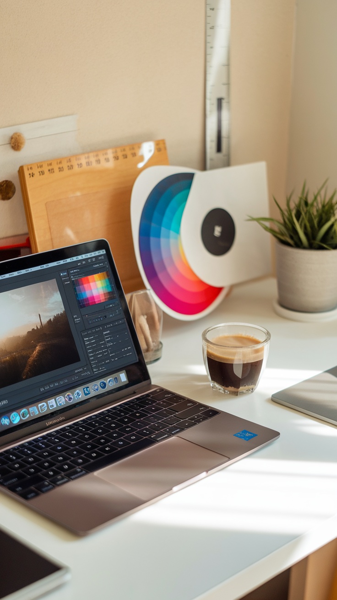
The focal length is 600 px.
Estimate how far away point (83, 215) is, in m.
1.05
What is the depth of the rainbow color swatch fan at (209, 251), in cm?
112.9
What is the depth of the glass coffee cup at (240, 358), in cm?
88.0
